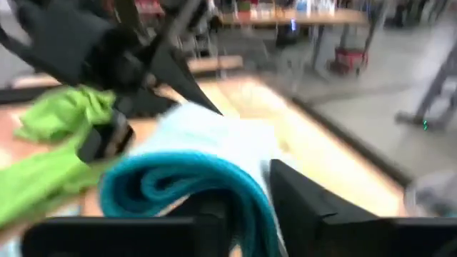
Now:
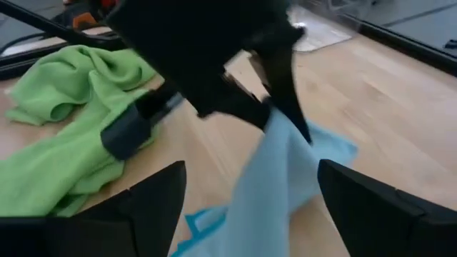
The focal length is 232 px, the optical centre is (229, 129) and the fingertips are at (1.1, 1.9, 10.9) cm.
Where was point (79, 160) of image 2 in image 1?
[64, 172]
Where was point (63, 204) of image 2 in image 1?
[51, 197]
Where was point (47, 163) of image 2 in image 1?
[39, 172]
